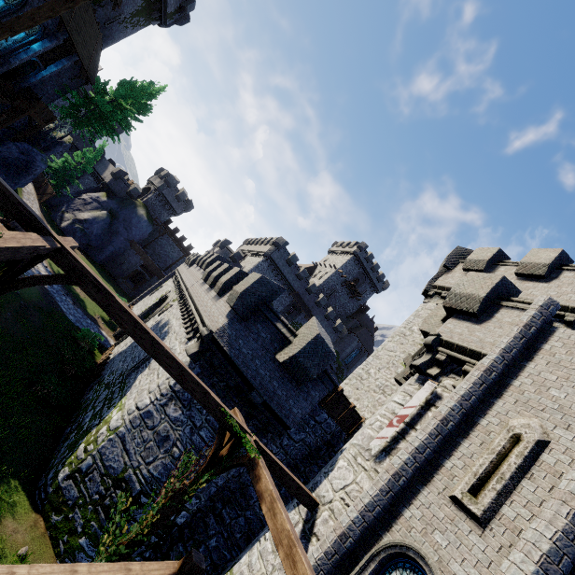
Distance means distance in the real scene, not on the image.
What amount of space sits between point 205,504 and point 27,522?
5843mm

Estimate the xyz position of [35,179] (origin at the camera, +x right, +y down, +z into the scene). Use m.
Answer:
(-32.39, -13.85, 38.29)

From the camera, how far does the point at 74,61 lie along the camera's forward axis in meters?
25.4

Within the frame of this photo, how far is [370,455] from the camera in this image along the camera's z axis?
9.15 metres

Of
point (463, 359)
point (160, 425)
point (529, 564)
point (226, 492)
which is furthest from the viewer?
point (226, 492)

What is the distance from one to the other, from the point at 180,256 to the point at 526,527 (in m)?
56.6

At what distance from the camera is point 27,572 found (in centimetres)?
497

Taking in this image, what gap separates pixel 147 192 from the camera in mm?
52279

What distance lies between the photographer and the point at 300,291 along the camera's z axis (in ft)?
162

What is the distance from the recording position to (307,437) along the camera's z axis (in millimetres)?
13387

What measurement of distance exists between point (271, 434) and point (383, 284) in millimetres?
54882

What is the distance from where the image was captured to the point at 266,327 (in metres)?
12.2

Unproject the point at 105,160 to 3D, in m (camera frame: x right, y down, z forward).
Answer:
(-32.14, -22.38, 52.39)

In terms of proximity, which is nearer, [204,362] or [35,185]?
[204,362]

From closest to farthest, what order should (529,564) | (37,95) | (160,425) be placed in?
(529,564), (160,425), (37,95)

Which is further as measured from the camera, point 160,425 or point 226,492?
point 226,492

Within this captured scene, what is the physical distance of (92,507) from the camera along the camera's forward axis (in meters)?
10.5

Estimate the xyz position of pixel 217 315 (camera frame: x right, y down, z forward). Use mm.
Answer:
(-3234, 1314, 13671)

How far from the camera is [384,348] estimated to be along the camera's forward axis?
17513mm

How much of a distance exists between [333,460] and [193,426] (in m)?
5.29

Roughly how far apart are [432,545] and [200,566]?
16.4ft

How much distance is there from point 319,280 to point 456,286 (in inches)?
1862

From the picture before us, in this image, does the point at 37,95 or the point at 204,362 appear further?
the point at 37,95
